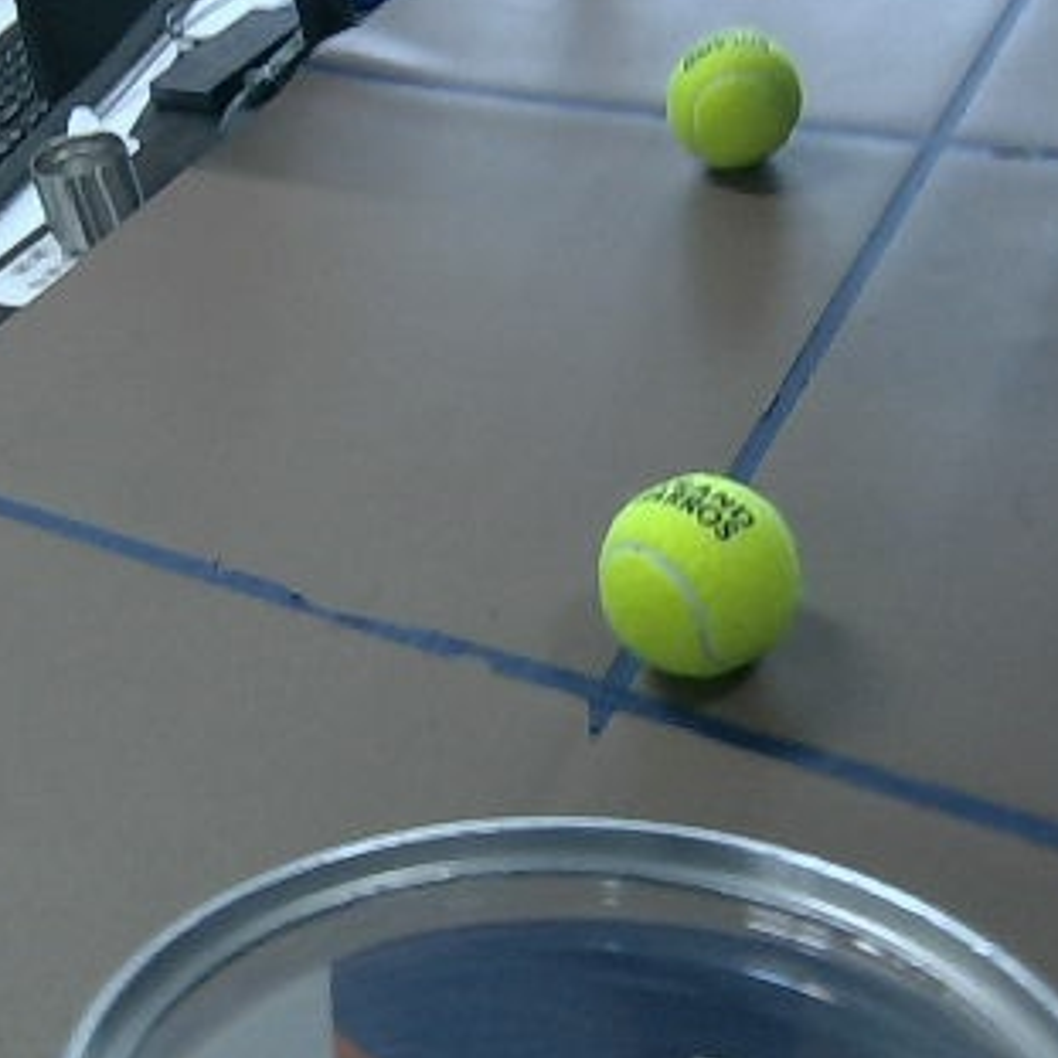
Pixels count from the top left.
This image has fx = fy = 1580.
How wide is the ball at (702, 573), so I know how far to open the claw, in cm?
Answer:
About 6.5 centimetres.
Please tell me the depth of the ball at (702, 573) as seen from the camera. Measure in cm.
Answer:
About 51.5 centimetres.
